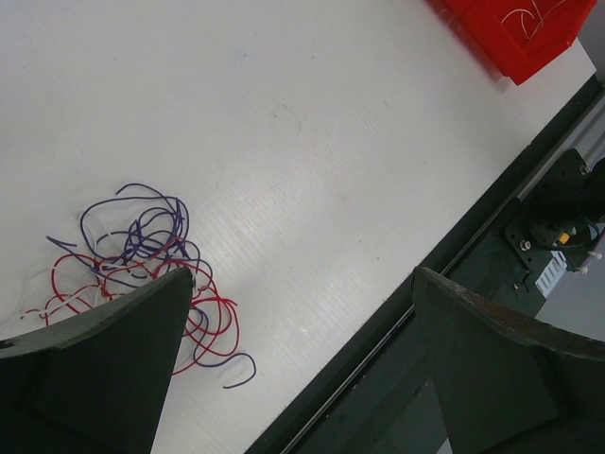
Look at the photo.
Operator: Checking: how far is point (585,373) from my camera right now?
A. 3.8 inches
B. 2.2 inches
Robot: B
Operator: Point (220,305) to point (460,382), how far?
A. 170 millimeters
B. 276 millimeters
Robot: B
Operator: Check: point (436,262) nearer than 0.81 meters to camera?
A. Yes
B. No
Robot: A
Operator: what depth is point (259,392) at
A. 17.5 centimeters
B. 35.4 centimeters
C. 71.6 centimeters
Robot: B
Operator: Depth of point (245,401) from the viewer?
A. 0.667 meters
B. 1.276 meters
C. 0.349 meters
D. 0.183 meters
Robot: C
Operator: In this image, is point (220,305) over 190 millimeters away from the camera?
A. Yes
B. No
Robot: A
